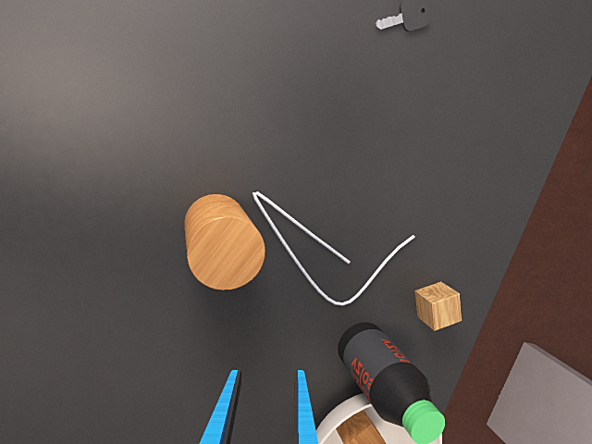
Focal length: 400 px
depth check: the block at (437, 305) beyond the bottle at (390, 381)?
yes
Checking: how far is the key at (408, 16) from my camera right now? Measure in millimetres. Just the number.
347
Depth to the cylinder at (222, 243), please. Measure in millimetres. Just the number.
271
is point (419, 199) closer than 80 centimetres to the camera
yes
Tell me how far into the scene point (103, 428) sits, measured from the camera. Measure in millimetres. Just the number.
367
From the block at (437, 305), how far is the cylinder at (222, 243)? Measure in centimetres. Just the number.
24.0
